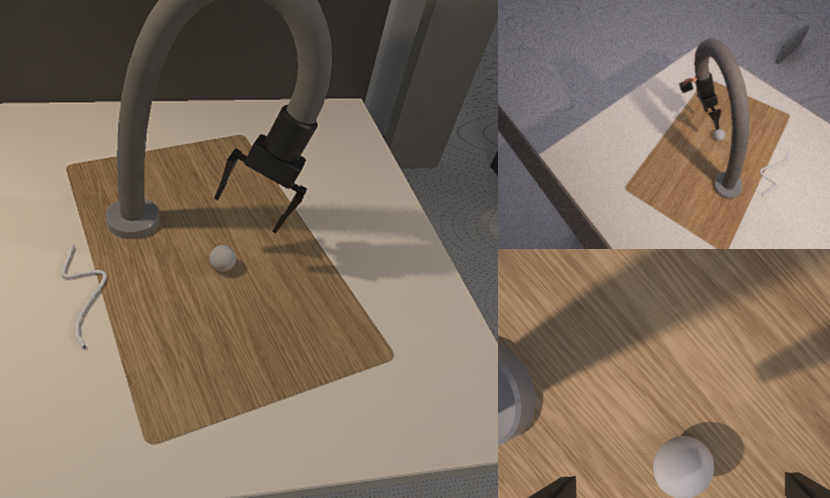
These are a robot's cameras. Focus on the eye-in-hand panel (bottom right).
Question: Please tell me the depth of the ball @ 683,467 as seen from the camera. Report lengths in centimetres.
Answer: I'd say 21.9 cm.

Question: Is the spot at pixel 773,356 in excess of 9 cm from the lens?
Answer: yes

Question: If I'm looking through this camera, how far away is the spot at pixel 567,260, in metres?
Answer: The depth is 0.260 m.

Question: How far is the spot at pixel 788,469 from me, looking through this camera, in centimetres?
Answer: I'd estimate 23.7 cm.

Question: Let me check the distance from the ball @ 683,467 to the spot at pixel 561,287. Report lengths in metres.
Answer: The distance is about 0.163 m.

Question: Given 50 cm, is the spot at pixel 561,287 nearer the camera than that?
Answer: yes

